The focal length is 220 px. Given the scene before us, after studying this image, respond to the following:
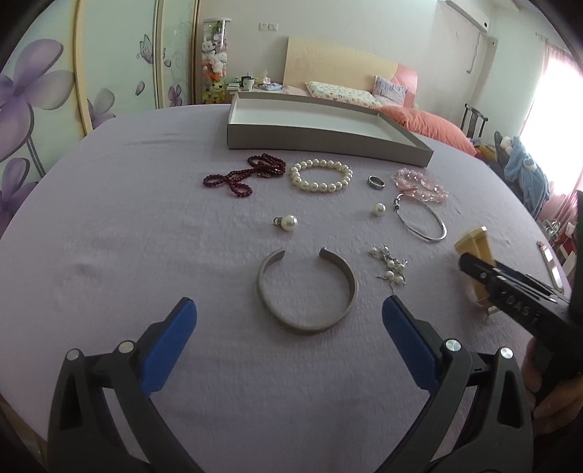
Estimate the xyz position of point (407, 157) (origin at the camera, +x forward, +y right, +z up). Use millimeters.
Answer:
(306, 186, 128)

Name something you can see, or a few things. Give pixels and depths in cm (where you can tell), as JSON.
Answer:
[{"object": "shallow grey box", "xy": [328, 140], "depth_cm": 27.2}, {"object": "lilac bedspread", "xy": [128, 218], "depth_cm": 16.5}, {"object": "grey cuff bracelet", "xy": [308, 291]}]

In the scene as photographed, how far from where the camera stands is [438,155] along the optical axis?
40.5 cm

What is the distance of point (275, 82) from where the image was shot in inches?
72.21

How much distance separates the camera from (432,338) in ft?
0.22

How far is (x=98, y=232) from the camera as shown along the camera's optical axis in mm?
149

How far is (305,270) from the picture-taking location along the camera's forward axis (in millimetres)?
158

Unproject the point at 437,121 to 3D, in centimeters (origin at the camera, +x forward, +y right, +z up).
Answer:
(113.0, 100.0, 79.1)

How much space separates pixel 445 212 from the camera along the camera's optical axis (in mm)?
243

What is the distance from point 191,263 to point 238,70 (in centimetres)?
229.0

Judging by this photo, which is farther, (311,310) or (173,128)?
(173,128)

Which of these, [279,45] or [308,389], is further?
[279,45]

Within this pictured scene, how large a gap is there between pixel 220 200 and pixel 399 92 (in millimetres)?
2526

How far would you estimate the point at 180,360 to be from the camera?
10.3cm

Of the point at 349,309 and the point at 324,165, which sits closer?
the point at 349,309

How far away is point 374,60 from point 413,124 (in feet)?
4.22

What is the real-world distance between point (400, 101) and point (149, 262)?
2.61 m

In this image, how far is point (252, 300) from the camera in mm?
137
